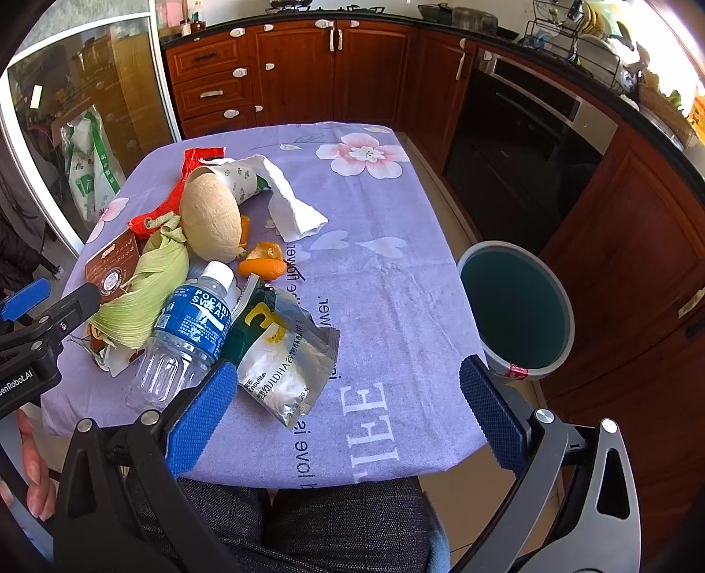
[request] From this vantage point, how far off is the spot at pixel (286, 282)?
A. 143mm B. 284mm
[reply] B
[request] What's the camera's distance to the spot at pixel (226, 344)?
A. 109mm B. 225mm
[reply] B
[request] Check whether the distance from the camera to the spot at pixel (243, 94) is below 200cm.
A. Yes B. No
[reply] A
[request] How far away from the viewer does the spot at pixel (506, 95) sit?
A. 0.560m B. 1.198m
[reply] A
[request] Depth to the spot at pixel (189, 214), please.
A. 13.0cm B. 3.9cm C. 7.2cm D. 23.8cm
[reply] D
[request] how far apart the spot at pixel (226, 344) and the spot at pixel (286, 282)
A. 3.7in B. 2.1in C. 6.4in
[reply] A
